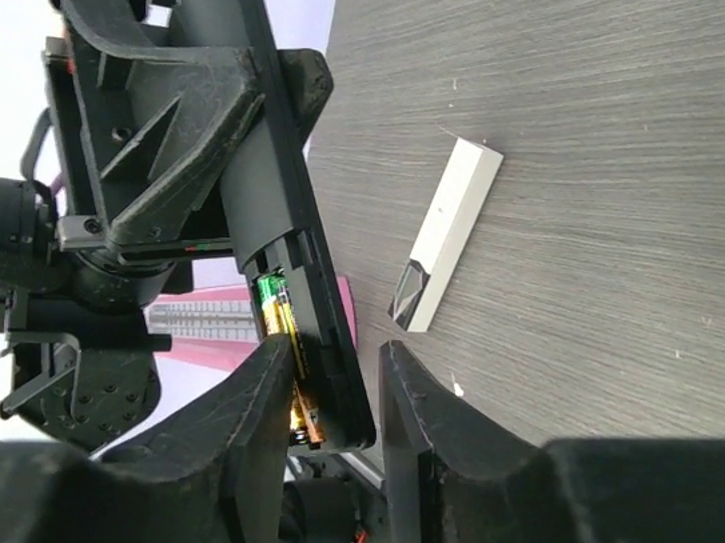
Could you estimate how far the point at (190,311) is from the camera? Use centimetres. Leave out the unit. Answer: 50.7
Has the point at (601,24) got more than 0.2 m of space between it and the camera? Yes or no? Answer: Yes
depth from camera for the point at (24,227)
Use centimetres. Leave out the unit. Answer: 25.5
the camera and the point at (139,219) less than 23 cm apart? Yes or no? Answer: Yes
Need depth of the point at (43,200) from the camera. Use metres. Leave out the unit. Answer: 0.267
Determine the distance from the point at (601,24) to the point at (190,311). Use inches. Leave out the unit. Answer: 15.1
